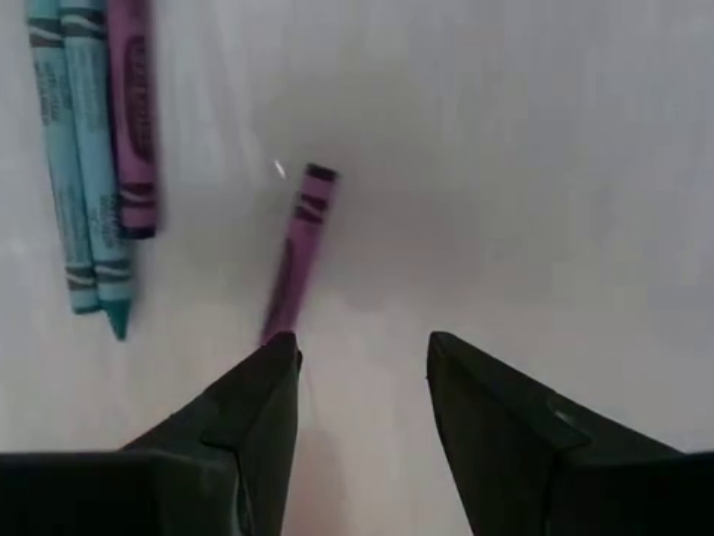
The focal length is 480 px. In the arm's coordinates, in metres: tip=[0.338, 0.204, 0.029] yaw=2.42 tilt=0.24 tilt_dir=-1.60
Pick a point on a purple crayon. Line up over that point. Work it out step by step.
Purple crayon: at (295, 255)
Spot straight below the gripper: (369, 325)
Gap right in the image ≈ -0.021 m
Gap up in the image ≈ 0.020 m
Image right, in the arm's axes = (cos(yaw), sin(yaw)) = (cos(2.42), sin(2.42)) = (-0.751, 0.661)
Image up, in the arm's axes = (-sin(yaw), cos(yaw)) = (-0.661, -0.751)
Move = gap right · image right + gap up · image up = -0.021 · (-0.751, 0.661) + 0.020 · (-0.661, -0.751) = (0.003, -0.029) m
New position = tip + move = (0.338, 0.204) + (0.003, -0.029) = (0.341, 0.175) m
Distance to move = √(0.003² + (-0.029)²) = 0.029 m
Lined up already (within 0.02 m)? 0.029 ≥ 0.02, so no
